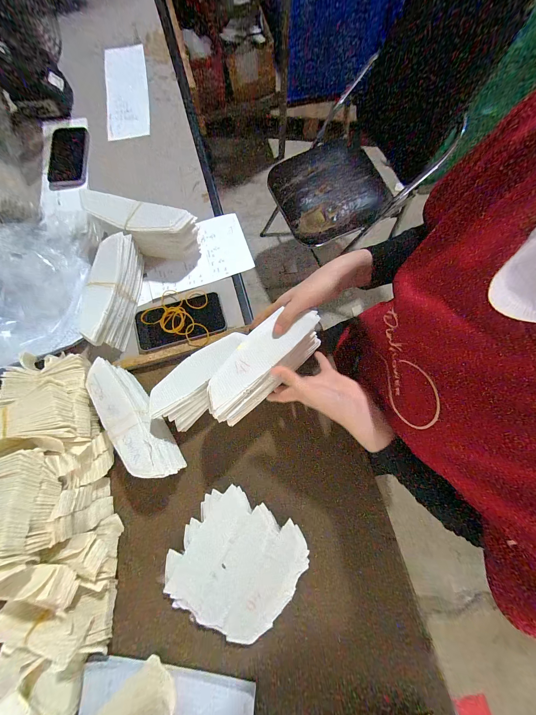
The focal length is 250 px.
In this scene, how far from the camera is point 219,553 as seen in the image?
371mm

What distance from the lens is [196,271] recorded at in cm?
47.9

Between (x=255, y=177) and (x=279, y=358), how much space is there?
1.400m

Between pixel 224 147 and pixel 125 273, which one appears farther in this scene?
pixel 224 147

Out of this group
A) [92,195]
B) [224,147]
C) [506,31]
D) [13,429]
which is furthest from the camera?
[224,147]

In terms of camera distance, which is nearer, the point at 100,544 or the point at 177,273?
the point at 100,544

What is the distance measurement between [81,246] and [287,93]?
144.1 cm

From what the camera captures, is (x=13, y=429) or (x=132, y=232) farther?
(x=132, y=232)

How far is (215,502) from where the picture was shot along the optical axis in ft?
1.272

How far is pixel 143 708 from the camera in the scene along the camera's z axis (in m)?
0.322

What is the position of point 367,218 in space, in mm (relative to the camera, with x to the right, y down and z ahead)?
(349, -489, 869)

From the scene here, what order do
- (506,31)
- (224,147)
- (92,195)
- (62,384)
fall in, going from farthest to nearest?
(224,147), (506,31), (92,195), (62,384)

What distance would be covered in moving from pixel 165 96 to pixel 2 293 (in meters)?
0.583

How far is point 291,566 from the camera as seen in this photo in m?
0.367

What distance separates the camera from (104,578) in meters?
0.351

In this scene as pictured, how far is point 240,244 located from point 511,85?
130.3 cm

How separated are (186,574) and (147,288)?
479 mm

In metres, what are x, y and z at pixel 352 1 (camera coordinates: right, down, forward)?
(0.338, -1.427, 0.990)

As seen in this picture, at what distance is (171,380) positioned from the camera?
366 mm

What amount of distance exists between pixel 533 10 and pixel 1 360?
170.2 cm

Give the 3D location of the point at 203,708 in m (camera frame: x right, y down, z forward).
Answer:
(-0.087, 0.471, 0.332)

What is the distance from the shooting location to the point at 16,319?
0.440 meters

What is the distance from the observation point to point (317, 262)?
4.055ft
